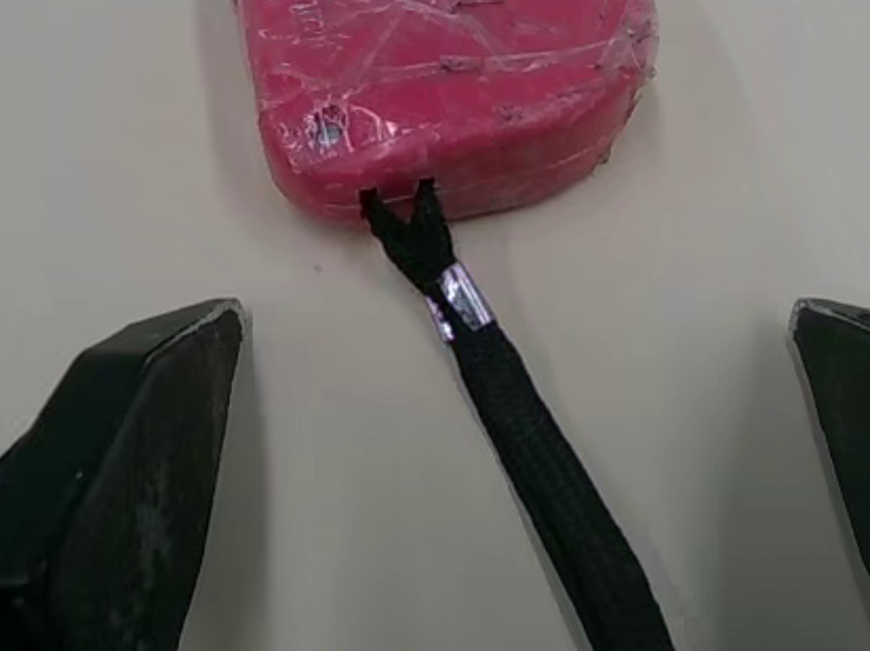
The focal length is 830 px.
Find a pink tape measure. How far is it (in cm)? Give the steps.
Position in the image: (428, 26)
Edges: (247, 59), (652, 22)
Size in the image = √((652 - 247)² + (59 - 22)²) = 407 px
Actual size ≈ 5.3 cm
Depth = focal length · actual size / size in the image = 830 · 5.3 / 407 = 10.8 cm
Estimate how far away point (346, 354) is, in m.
0.100
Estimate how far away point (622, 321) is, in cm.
10.4
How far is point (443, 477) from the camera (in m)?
0.093
